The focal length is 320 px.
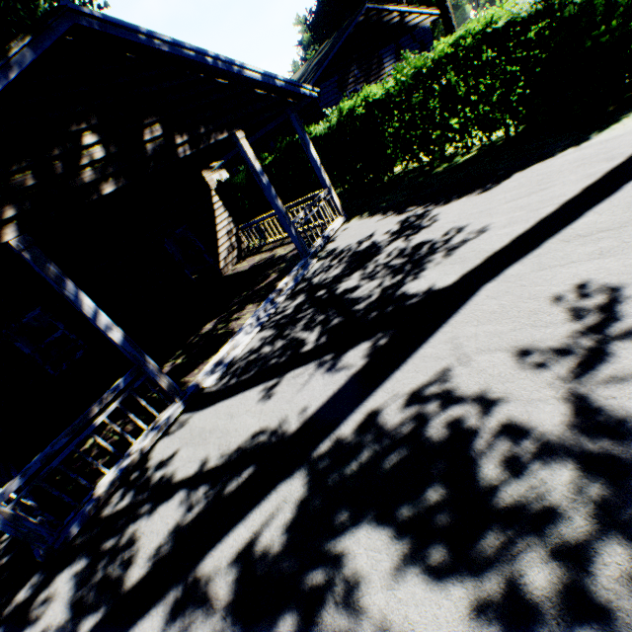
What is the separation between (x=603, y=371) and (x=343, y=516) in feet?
8.75

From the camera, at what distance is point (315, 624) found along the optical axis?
2377 millimetres

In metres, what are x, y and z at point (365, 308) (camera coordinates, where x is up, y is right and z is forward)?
(0.13, 0.88, 5.56)

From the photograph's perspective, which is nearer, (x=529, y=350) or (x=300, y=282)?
(x=529, y=350)

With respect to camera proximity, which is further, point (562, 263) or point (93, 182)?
point (93, 182)

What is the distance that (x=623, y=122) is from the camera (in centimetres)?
632

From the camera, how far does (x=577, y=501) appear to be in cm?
220

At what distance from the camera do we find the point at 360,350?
4711 mm

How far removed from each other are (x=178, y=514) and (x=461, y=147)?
10511 mm

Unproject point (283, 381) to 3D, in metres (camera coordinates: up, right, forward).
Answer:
(-1.05, -0.51, 5.04)

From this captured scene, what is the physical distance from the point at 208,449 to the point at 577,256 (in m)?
5.65

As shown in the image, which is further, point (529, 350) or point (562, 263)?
point (562, 263)

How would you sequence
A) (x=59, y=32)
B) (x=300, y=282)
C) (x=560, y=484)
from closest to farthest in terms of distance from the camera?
(x=560, y=484), (x=59, y=32), (x=300, y=282)

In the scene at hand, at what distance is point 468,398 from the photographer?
3229 mm

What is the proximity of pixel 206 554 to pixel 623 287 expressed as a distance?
5.21 metres

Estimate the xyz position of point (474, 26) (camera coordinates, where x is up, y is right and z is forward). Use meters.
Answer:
(6.72, 3.68, 7.33)

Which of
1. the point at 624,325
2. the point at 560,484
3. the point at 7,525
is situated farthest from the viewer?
the point at 7,525

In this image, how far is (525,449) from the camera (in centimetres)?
261

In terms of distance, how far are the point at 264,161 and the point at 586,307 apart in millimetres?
14669

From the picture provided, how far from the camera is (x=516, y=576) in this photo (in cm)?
206

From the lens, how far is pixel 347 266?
7.46 m

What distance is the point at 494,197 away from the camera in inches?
256

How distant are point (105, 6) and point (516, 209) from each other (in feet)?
58.4
